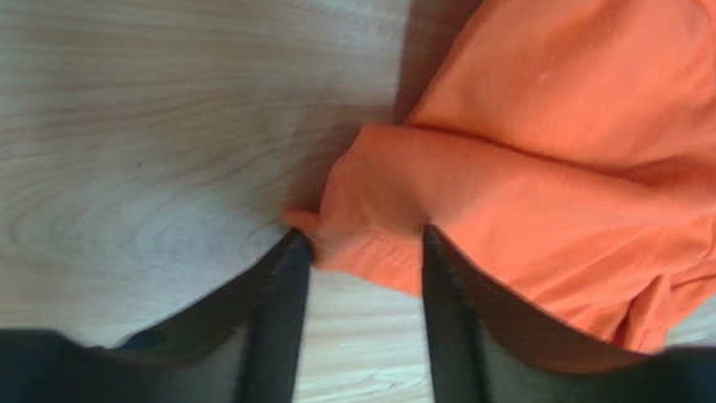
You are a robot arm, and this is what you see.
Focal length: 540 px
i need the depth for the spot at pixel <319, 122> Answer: 130 mm
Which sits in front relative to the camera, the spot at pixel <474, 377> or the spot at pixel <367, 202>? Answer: The spot at pixel <474, 377>
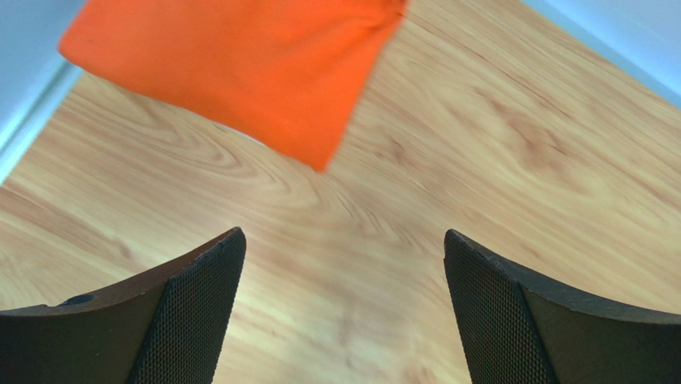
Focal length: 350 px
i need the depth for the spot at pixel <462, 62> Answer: 373 mm
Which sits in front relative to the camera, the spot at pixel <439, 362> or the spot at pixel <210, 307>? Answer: The spot at pixel <210, 307>
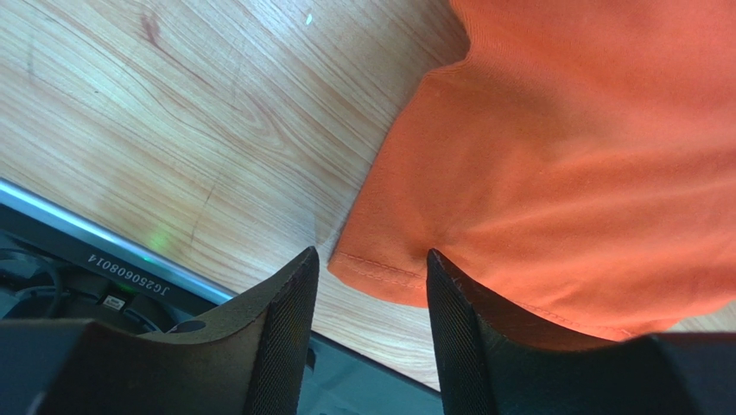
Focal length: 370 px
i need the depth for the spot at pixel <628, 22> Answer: 103 mm
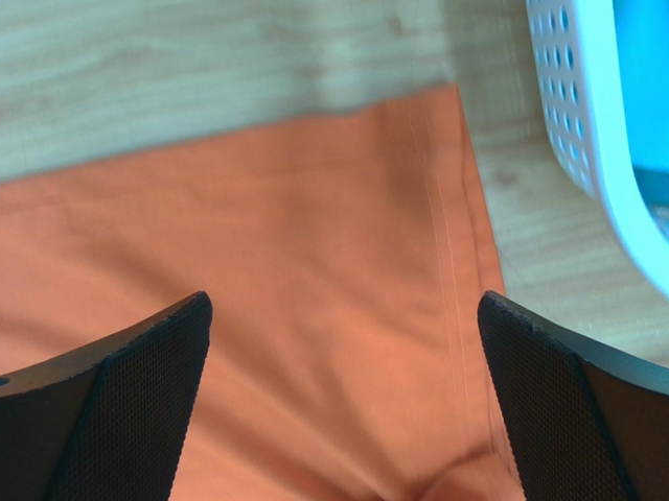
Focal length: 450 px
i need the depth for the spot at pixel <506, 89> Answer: 194 mm
